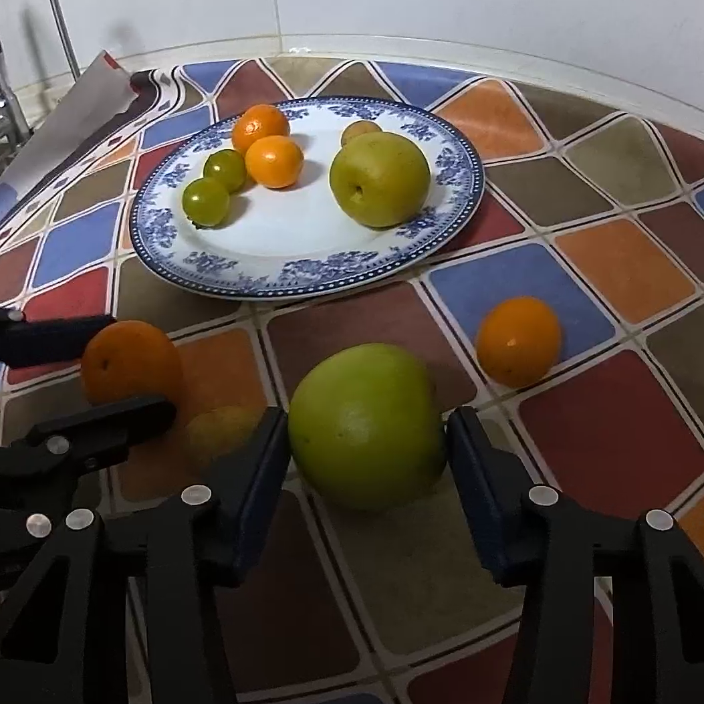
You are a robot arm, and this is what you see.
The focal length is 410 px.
(1) If the robot turns its camera a little to the left, does the small orange seen at <517, 341> move toward the middle of the view?
Solution: no
(2) Which horizontal direction in the camera image points from the small orange seen at <517, 341> toward the larger orange seen at <130, 357>: left or right?
Solution: left
(3) Where, left or right, would the larger orange seen at <130, 357> be in a left-right mirrored copy of the picture?
Solution: right
